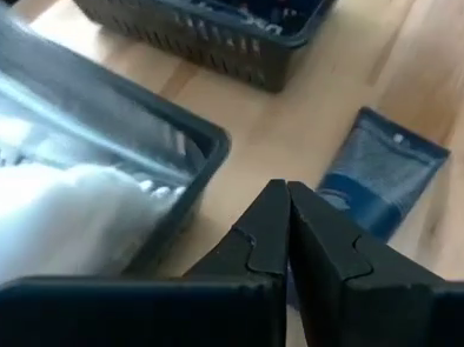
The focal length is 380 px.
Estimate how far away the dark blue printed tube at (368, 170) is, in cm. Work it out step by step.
True size ~ 3.8 cm
Edge pixels: (337, 153), (418, 197)
Apparent size = sqrt((418 - 337)**2 + (197 - 153)**2) = 92 px
Distance = focal length * true size / apparent size = 380 * 3.8 / 92 = 15.7 cm
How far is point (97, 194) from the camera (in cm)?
10.7
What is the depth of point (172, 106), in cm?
13.5
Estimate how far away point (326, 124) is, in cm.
19.2
